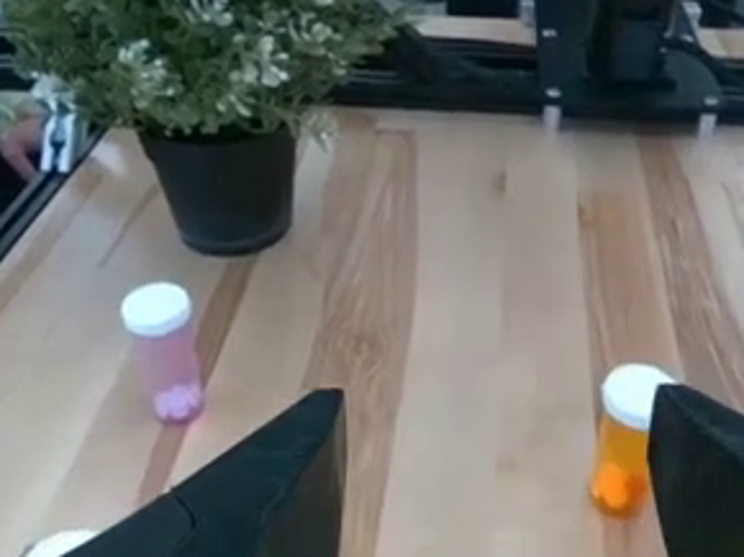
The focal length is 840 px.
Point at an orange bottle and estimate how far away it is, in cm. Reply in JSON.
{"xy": [622, 481], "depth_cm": 32.4}
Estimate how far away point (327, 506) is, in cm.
9.1
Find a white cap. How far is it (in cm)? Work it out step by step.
Location: (160, 304)
Endpoints: (123, 321), (188, 299)
Apparent span = √((188 − 123)² + (321 − 299)²) = 69 px
Real span ≈ 2.7 cm
Depth = focal length × real span ÷ apparent span = 840 × 2.7 ÷ 69 = 32.9 cm
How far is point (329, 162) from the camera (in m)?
0.55
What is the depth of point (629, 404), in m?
0.30
